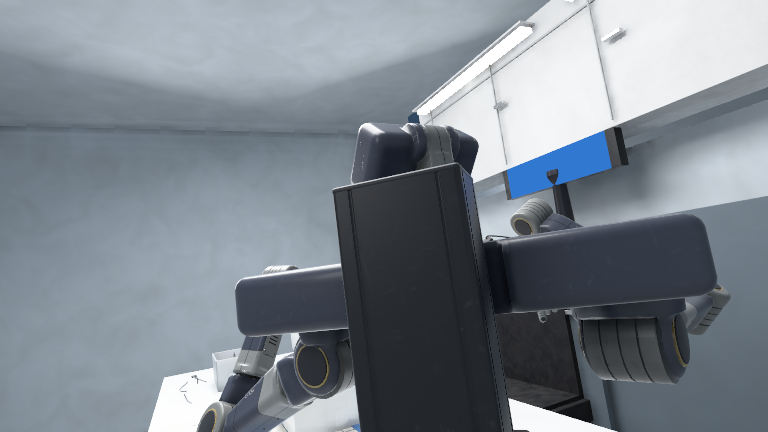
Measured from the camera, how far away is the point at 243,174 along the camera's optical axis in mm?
5005

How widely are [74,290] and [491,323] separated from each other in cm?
489.4

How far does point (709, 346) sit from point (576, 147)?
47.99 inches

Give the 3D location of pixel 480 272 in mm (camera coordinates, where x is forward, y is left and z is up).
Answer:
(403, -91, -53)

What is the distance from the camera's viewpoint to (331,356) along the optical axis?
618 millimetres

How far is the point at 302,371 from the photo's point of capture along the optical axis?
2.098ft

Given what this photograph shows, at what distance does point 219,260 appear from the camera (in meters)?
4.732

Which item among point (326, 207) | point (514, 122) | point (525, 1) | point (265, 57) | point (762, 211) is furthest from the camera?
point (326, 207)

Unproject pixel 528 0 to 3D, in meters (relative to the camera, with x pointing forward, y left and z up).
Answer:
(3.223, -1.090, 1.626)

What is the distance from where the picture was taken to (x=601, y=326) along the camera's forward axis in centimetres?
51.9

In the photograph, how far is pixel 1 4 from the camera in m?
2.562

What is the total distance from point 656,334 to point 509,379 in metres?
2.040

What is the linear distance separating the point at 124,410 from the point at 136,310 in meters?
0.947

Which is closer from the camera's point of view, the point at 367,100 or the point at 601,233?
the point at 601,233

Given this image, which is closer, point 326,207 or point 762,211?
point 762,211

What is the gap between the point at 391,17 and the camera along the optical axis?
3.209 meters

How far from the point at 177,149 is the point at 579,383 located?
177.42 inches

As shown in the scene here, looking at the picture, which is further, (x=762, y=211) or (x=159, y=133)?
(x=159, y=133)

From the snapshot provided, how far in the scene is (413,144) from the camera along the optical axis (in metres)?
0.569

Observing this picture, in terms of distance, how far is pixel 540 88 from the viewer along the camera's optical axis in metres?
2.586

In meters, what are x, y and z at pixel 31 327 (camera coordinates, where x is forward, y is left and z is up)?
(3.961, 3.268, -1.034)

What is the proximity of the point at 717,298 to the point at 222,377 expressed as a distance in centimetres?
205.4

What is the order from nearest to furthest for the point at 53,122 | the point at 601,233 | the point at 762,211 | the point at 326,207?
the point at 601,233, the point at 762,211, the point at 53,122, the point at 326,207
